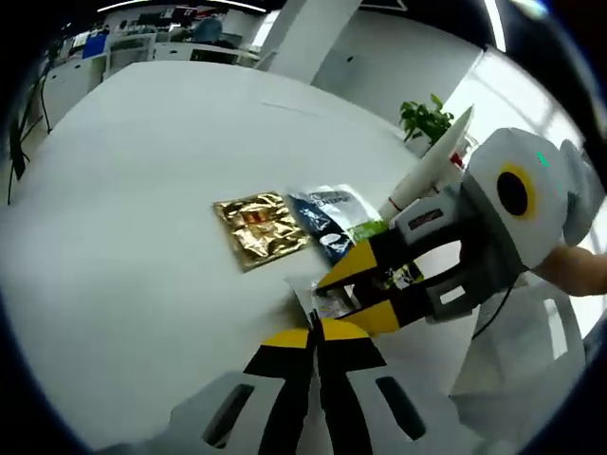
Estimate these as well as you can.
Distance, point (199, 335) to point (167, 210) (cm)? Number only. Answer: 9.5
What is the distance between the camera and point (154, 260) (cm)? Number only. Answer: 10.2
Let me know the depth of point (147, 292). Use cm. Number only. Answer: 8.8
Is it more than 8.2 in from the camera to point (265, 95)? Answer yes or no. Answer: Yes.
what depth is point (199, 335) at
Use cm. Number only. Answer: 9.0
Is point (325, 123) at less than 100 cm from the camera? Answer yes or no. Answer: Yes.
